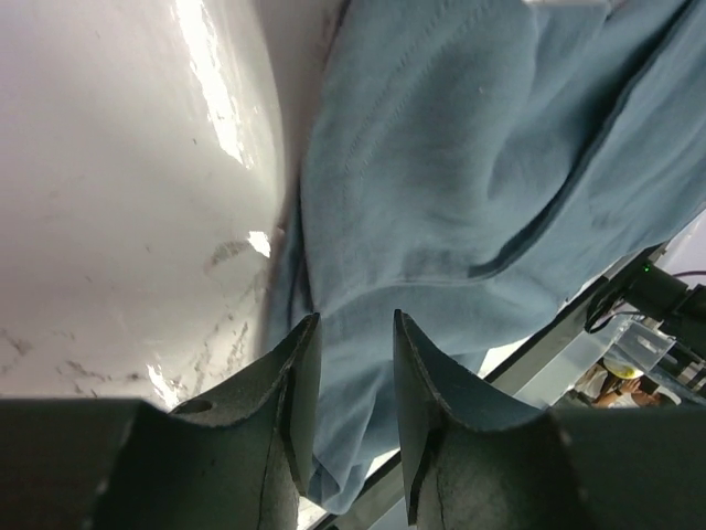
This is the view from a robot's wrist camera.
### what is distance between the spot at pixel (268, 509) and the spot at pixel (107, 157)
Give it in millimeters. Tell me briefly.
My estimate is 78 millimetres.

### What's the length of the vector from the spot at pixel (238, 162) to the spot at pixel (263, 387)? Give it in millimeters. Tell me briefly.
They're about 60 millimetres apart.

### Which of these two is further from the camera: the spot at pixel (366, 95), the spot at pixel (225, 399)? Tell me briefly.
I think the spot at pixel (366, 95).

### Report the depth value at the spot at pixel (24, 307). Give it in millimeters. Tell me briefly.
Looks like 99 millimetres.

